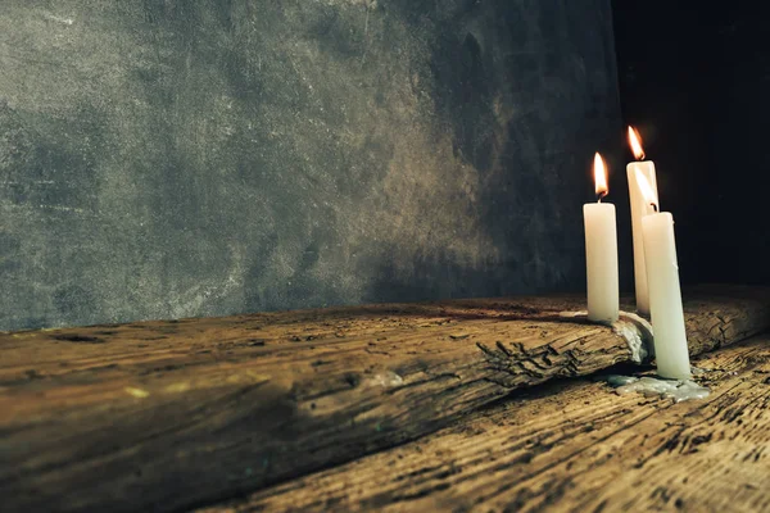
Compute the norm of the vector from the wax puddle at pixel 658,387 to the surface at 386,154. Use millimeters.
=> 390 mm
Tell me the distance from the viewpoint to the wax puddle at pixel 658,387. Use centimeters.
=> 48.1 cm
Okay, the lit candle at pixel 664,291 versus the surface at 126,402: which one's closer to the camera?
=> the surface at 126,402
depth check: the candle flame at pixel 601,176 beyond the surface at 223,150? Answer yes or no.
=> no
